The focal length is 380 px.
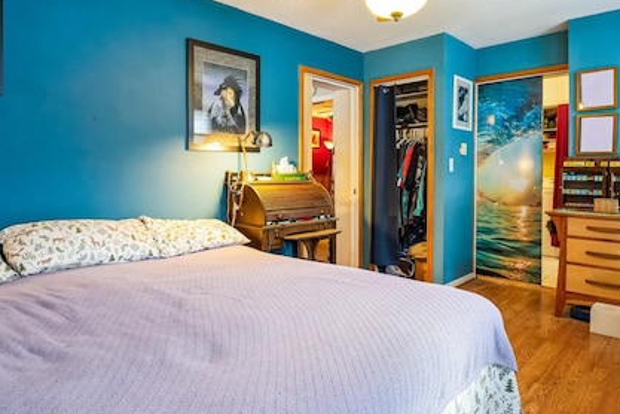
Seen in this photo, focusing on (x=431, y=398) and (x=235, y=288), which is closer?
(x=431, y=398)

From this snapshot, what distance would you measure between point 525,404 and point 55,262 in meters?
2.36

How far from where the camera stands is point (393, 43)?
3.79 m

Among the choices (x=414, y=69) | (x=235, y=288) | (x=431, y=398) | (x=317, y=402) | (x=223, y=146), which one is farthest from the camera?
(x=414, y=69)

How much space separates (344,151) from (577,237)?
2.31m

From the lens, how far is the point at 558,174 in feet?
13.0

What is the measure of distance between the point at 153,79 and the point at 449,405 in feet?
8.03

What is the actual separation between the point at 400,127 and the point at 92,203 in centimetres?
325

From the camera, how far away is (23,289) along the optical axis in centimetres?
164

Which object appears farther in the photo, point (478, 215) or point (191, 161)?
point (478, 215)

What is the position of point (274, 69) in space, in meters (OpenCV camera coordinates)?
(-0.30, -1.20, 3.22)

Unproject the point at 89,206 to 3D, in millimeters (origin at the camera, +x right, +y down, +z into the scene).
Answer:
(-1300, -20, 2328)

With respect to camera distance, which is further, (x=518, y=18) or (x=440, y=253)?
(x=440, y=253)

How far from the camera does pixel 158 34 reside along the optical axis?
252 cm

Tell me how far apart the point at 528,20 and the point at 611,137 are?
1.19 meters

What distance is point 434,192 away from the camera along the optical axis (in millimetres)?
3652

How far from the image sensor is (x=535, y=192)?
156 inches

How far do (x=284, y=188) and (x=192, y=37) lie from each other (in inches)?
50.5

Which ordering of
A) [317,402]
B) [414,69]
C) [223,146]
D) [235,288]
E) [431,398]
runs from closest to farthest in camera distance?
[317,402] → [431,398] → [235,288] → [223,146] → [414,69]

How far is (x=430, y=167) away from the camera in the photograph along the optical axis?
3.68 m

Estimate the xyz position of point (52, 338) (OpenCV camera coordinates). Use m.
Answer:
(-0.73, 0.36, 1.16)

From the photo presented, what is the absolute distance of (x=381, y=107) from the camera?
3.97 m

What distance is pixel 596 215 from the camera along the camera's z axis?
109 inches
